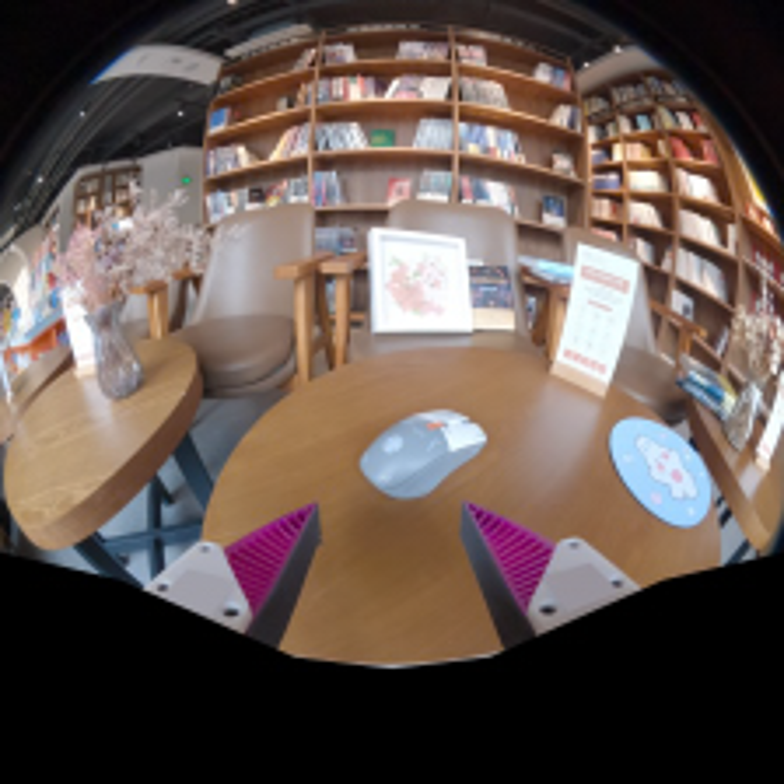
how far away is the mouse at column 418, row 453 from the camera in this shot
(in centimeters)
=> I'd estimate 25 centimeters.
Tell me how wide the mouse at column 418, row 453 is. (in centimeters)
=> Best guess: 6 centimeters.
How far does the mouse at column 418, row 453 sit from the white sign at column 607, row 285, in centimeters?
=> About 37 centimeters.
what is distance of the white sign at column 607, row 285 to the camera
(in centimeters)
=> The camera is 34 centimeters from the white sign at column 607, row 285.
